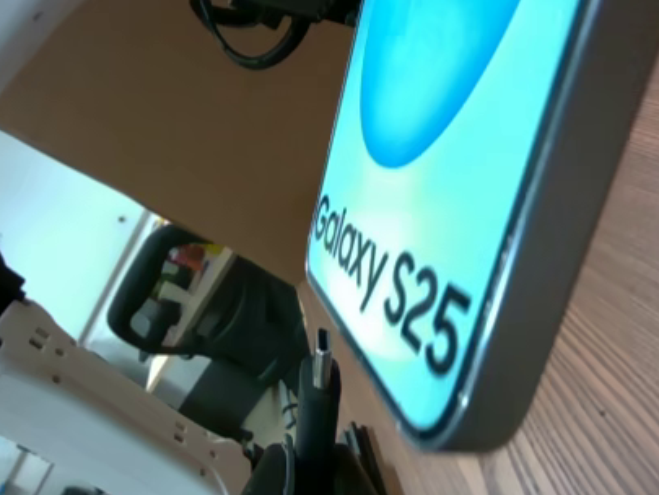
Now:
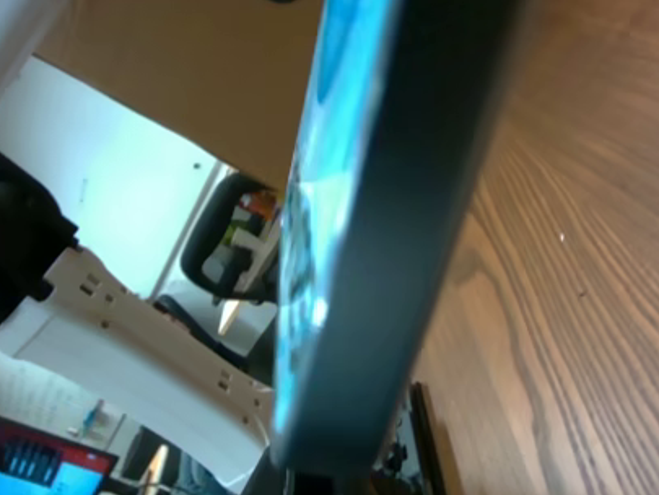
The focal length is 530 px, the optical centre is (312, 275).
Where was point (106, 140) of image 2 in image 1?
[24, 193]
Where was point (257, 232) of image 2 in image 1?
[186, 284]
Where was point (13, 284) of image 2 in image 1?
out of view
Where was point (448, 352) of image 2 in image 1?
hidden
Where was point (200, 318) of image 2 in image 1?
[130, 375]
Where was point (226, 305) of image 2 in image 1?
[154, 361]
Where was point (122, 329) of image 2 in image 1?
[74, 384]
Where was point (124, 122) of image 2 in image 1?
[44, 175]
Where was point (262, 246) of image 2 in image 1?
[191, 299]
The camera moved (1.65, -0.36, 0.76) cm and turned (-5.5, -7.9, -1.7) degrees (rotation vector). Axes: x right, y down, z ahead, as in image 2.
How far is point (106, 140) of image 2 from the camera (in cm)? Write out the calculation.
In image 1: (24, 193)
Lens distortion: small
With the camera's turn undone = (24, 193) rotated by (5.5, 7.9, 1.7) degrees = (111, 140)
Parallax in x = 111 - 106 = 5 px, too small to triangulate
Depth by eye: about 242.3 cm
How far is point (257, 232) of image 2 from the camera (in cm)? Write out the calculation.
In image 1: (186, 284)
Lens distortion: small
With the camera's turn undone = (186, 284) rotated by (5.5, 7.9, 1.7) degrees = (262, 231)
Parallax in x = 262 - 257 = 5 px, too small to triangulate
Depth by eye: about 236.4 cm
